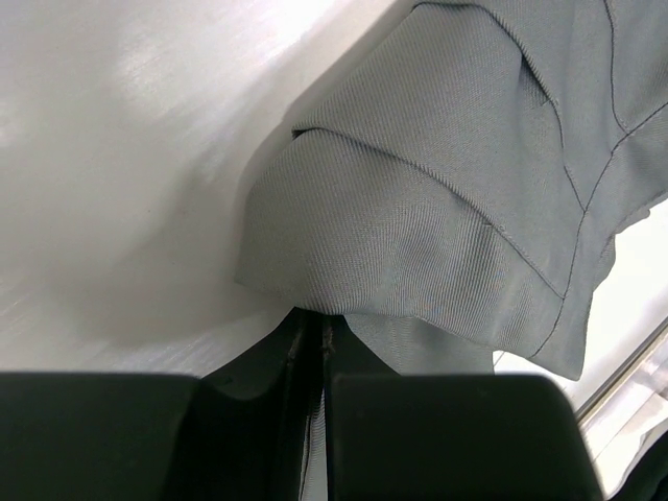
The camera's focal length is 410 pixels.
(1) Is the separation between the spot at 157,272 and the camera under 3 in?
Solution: No
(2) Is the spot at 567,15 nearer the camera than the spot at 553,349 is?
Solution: Yes
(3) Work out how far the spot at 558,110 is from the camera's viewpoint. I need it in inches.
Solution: Its depth is about 6.7 in.
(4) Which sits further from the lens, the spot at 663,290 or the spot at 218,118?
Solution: The spot at 663,290 lies farther out.
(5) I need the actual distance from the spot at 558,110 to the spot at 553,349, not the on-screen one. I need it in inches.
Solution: They're about 5.4 in apart.
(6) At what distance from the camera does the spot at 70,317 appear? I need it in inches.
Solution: It's 4.3 in away.
